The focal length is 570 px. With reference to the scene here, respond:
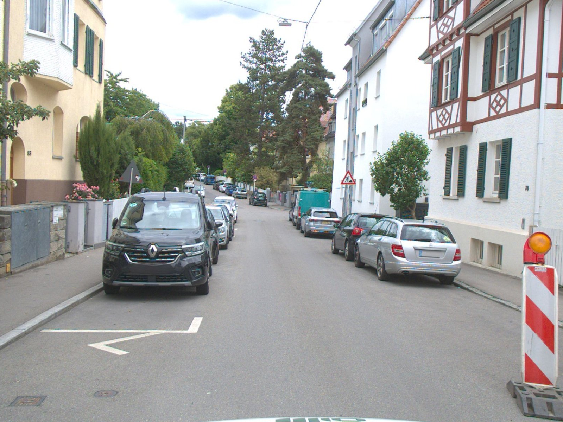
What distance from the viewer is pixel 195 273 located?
939cm

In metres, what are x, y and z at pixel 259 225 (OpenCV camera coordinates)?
(-1.40, 0.93, 36.71)

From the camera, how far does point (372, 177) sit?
103ft

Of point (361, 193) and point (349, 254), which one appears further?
point (361, 193)

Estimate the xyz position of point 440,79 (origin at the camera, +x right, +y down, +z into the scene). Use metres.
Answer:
(5.68, -4.48, 20.13)

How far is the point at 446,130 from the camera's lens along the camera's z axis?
1945cm

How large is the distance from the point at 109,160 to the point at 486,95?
12.9 m

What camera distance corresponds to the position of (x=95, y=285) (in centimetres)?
1051

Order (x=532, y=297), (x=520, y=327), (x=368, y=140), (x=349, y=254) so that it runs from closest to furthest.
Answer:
(x=532, y=297) < (x=520, y=327) < (x=349, y=254) < (x=368, y=140)

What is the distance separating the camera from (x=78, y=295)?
367 inches

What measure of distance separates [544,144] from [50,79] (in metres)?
13.6

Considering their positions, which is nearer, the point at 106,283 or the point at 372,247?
the point at 106,283

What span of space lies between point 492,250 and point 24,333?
12999mm

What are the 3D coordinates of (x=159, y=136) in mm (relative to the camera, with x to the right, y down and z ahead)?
(-7247, -4199, 33754)

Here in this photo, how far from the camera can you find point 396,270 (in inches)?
498

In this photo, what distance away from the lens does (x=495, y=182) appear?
16.2 meters

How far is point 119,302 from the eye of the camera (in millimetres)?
9265

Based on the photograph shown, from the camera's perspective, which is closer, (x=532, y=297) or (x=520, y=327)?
(x=532, y=297)

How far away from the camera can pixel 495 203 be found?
635 inches

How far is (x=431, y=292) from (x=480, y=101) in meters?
8.16

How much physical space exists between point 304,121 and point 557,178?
53273 millimetres

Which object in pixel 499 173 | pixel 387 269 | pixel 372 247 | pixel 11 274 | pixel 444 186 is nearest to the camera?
pixel 11 274

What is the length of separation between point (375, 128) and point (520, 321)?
913 inches
